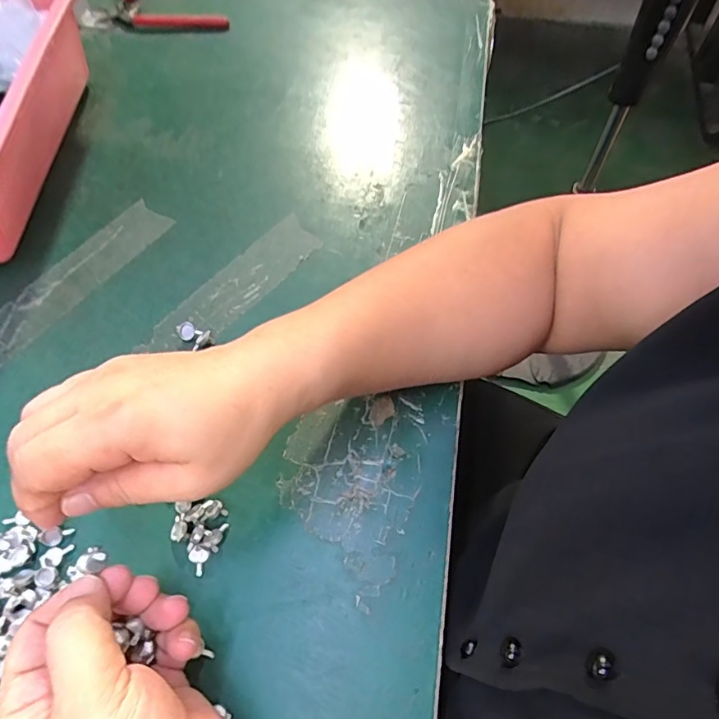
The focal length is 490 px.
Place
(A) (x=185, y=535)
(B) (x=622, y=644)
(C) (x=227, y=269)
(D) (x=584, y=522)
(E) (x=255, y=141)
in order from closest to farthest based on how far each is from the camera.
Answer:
(B) (x=622, y=644) < (D) (x=584, y=522) < (A) (x=185, y=535) < (C) (x=227, y=269) < (E) (x=255, y=141)

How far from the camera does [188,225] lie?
404mm

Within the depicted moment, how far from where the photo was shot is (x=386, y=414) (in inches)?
12.15

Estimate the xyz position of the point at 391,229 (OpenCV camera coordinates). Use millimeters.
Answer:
(25, -99, 392)

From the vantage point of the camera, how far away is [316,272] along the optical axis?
0.37 m

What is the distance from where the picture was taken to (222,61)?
51.2cm

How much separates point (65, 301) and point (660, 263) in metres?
0.38

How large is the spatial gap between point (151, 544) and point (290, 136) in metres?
0.36

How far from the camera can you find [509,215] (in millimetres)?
310

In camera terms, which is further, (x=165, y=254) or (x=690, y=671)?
(x=165, y=254)

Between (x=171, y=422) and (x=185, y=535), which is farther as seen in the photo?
(x=185, y=535)

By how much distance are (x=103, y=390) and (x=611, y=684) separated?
0.22 meters

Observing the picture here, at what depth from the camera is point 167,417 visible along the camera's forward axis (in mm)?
195

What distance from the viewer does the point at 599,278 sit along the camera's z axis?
0.871ft

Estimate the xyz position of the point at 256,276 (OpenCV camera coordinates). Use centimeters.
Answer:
(-7.6, -6.0, 37.3)

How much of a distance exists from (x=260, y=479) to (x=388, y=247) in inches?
7.84

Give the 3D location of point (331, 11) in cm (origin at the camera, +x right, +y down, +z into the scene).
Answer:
(-2.8, -35.2, 54.0)

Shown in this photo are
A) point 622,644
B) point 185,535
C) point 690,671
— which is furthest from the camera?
point 185,535

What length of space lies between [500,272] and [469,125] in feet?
0.77

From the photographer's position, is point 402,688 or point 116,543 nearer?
point 402,688

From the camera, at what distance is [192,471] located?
204 mm

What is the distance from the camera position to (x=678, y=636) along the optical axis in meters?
0.16

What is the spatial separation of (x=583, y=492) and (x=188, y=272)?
0.31m
